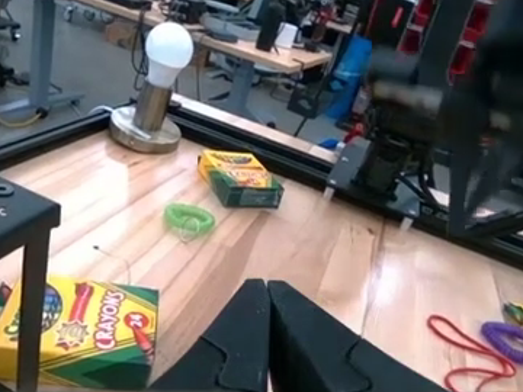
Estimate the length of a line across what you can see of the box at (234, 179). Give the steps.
Real size ≈ 9.3 cm
Endpoints: (202, 177), (279, 183)
Size in the image = √((279 - 202)² + (183 - 177)²) = 77 px
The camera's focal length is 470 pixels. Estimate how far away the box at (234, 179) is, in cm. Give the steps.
Distance from the camera = focal length × real size / size in the image = 470 × 9.3 / 77 = 56.8 cm
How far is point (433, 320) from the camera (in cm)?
44.5
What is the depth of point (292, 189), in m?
0.628
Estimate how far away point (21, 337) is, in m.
0.230
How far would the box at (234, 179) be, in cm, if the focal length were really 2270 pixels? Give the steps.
Distance from the camera = focal length × real size / size in the image = 2270 × 9.3 / 77 = 274.2 cm
